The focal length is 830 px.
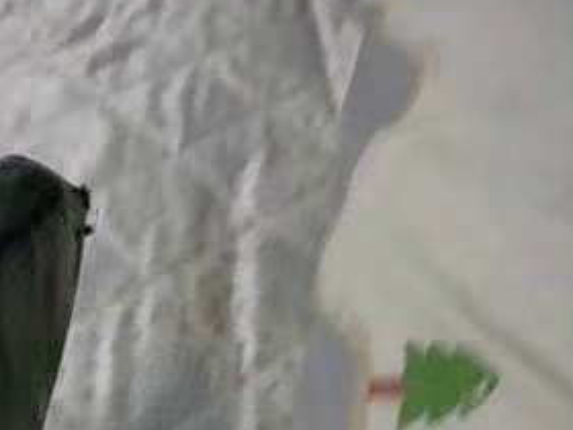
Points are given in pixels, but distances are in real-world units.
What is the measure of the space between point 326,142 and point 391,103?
17.2 cm

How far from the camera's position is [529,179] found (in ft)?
1.307

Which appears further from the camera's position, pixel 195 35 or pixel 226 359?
pixel 195 35

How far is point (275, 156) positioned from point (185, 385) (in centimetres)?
22.0

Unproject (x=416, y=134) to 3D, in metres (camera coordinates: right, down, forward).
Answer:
(0.072, -0.045, 0.457)

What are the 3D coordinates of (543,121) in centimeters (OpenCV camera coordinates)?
(13.2, -4.8, 42.4)

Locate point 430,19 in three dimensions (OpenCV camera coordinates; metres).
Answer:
(0.095, -0.129, 0.541)

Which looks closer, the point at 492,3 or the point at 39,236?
the point at 39,236

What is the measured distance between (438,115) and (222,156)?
238mm

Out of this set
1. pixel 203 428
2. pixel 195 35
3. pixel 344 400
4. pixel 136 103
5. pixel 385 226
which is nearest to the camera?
pixel 344 400

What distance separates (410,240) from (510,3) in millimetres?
204

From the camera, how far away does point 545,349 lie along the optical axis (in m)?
0.336

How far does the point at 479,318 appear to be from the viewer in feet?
1.173

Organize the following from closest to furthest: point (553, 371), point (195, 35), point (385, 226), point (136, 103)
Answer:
point (553, 371) < point (385, 226) < point (136, 103) < point (195, 35)

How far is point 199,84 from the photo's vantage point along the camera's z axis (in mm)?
721

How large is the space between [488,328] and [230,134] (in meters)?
0.365

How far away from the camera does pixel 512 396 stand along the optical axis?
32.9 cm

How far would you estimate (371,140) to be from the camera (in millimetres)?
482

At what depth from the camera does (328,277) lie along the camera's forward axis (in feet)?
1.450

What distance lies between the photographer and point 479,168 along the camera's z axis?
1.363 feet

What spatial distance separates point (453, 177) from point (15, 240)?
0.357 metres

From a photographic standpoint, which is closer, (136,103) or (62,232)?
(62,232)

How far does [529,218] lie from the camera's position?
0.383 meters
